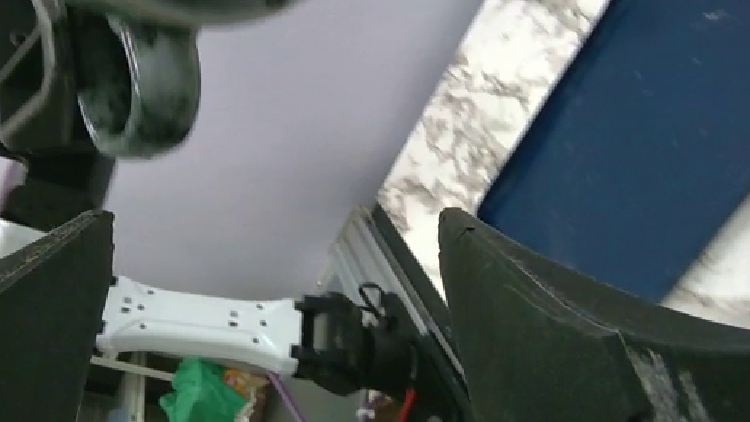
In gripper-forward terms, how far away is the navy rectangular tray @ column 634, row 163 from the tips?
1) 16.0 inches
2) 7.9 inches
2
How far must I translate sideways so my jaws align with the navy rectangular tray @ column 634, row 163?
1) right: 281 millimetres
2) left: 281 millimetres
1
